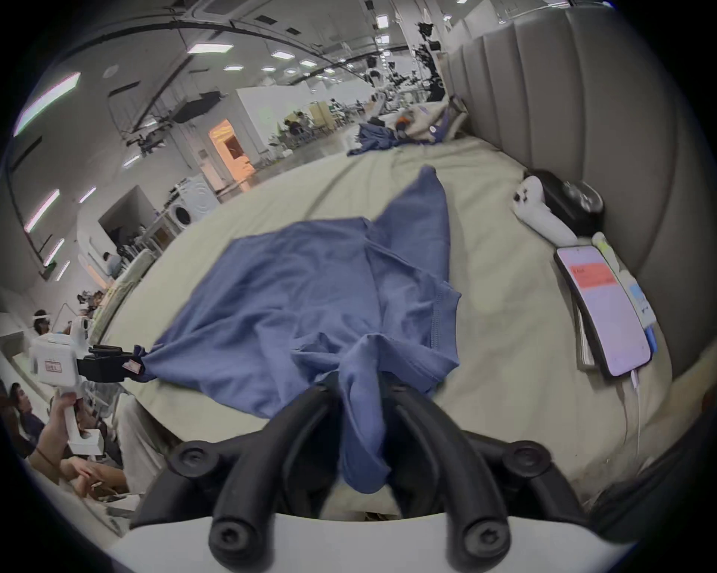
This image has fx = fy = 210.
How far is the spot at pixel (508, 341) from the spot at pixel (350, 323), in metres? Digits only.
0.148

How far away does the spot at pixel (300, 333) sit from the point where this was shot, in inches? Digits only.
8.5

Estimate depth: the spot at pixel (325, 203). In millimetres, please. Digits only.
470

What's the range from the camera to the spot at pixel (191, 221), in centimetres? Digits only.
249.9

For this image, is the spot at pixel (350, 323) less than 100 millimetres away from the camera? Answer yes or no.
no

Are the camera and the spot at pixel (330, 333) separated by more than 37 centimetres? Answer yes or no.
no

